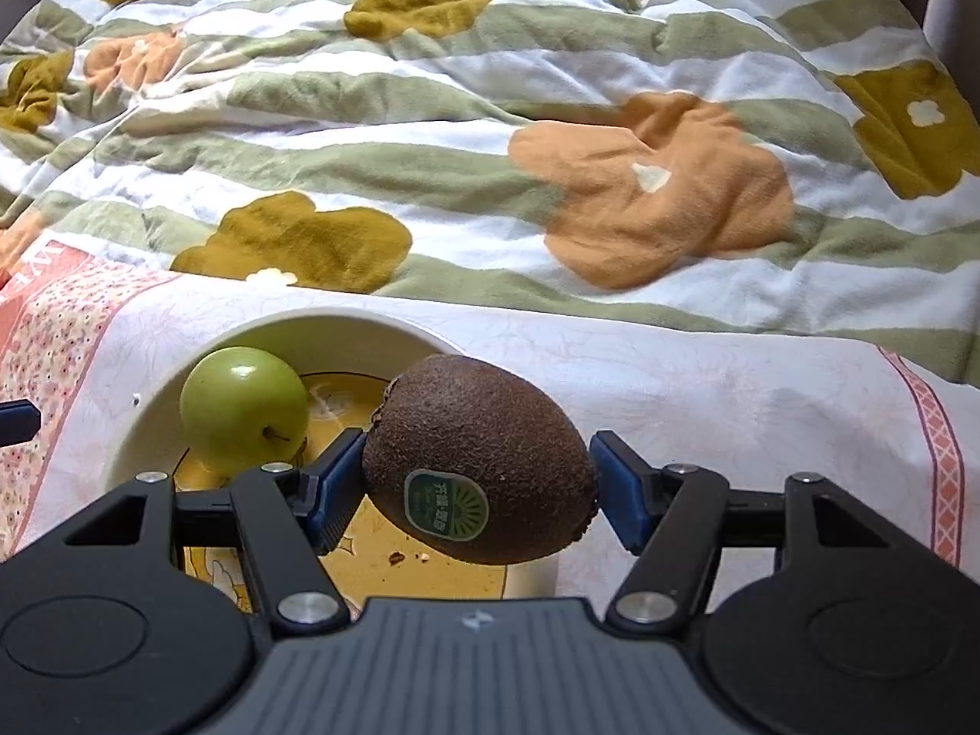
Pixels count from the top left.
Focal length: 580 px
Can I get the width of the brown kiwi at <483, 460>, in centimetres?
Approximately 5.5 cm.

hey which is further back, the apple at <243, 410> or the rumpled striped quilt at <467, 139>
The rumpled striped quilt.

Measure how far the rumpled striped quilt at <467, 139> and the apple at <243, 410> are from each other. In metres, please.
Approximately 0.437 m.

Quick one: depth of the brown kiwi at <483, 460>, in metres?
Approximately 0.115 m.

